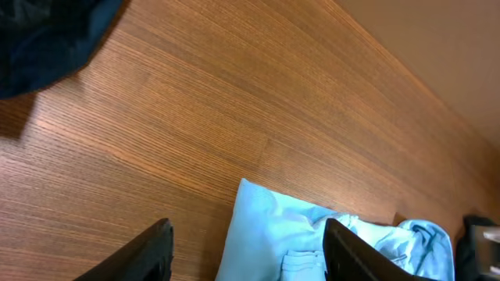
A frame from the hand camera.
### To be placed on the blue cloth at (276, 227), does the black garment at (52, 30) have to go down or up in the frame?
Down

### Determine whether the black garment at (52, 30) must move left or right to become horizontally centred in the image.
Right

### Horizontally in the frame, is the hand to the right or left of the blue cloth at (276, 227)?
Left

